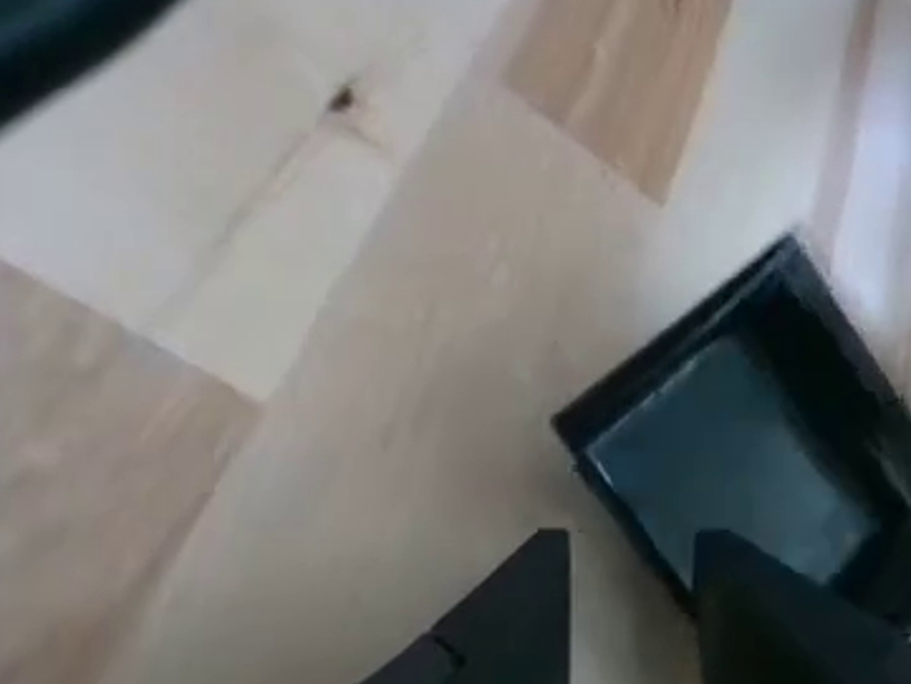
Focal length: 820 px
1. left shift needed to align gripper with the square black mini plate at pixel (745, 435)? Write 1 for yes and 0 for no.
0
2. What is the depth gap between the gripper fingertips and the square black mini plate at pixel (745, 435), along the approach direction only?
Roughly 2.7 centimeters ahead of the tips.
